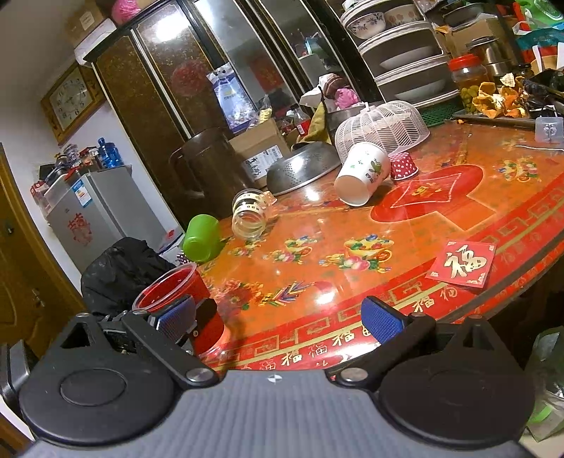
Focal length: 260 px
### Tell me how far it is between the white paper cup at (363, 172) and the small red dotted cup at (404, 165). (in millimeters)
Looks like 80 millimeters.

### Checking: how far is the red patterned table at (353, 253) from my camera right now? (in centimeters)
It's about 26.1 centimeters away.

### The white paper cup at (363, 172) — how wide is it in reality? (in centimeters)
The white paper cup at (363, 172): about 5.6 centimeters.

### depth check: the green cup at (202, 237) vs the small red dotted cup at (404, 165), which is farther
The green cup lies farther out.

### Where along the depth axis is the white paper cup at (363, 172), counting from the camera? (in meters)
Looks like 0.318 meters.

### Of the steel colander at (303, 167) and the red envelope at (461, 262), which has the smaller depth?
The red envelope sits closer.

